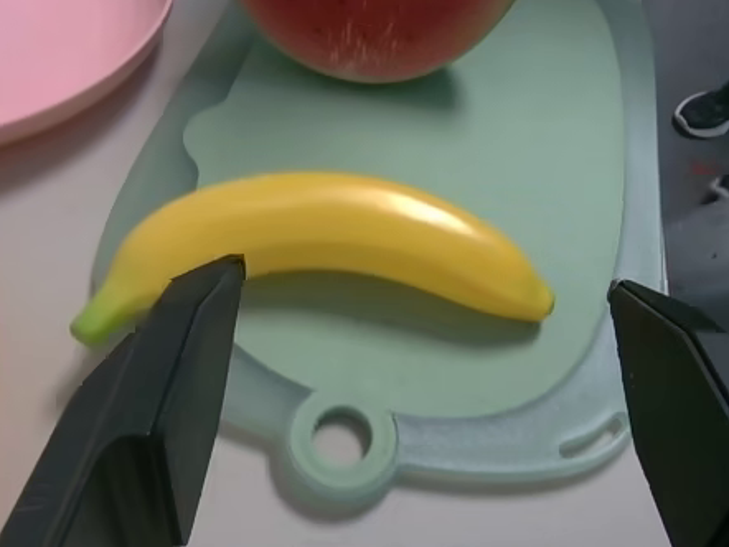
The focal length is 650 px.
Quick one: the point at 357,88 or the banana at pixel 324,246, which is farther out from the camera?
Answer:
the point at 357,88
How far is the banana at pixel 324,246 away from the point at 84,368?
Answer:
roughly 9.4 centimeters
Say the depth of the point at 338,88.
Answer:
roughly 31.0 centimeters
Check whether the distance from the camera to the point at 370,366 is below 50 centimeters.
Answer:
yes
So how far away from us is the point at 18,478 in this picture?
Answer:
roughly 20.8 centimeters
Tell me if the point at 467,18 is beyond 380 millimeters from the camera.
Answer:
no
